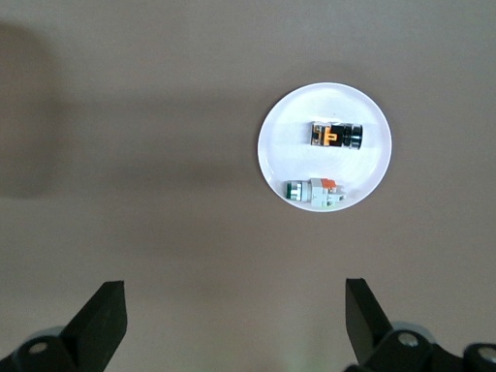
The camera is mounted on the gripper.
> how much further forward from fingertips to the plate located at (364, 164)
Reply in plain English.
37.4cm in the pointing direction.
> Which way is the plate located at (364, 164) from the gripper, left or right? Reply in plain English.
Right!
